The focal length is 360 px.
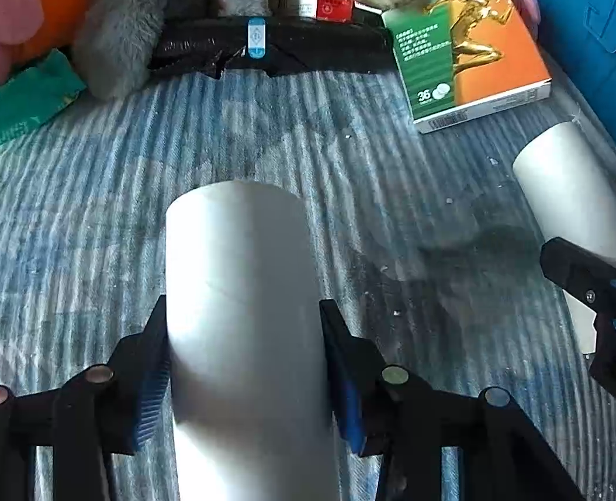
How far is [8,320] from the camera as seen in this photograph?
0.437 ft

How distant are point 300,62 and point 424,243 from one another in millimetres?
131

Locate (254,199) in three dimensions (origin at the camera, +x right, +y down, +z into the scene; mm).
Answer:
(-15, -15, 100)

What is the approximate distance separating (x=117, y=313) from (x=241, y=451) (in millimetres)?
102

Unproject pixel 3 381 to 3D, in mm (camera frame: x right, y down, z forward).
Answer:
(-144, 71, 121)

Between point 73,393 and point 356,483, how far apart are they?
0.397 ft

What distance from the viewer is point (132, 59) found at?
169mm

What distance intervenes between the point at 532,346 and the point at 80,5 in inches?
13.24

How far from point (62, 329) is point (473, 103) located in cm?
23.6

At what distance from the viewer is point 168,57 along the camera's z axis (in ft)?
0.596

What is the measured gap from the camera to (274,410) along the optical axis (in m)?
0.081

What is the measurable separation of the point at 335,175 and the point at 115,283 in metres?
0.125

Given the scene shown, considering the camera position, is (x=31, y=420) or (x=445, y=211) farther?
(x=445, y=211)

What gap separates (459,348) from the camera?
15.9cm

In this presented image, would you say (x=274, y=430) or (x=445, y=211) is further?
(x=445, y=211)

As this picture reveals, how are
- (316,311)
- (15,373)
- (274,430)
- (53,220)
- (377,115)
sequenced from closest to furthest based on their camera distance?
(274,430) < (316,311) < (15,373) < (53,220) < (377,115)

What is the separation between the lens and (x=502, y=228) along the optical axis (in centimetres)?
18.9

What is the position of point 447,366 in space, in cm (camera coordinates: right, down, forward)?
(6.8, 5.5, 15.5)

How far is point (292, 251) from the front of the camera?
102 mm

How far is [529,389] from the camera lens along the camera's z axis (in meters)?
0.154

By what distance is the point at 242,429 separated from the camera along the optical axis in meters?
0.078

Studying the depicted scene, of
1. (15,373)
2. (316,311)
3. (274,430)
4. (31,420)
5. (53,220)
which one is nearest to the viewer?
(31,420)

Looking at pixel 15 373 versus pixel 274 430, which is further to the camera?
pixel 15 373
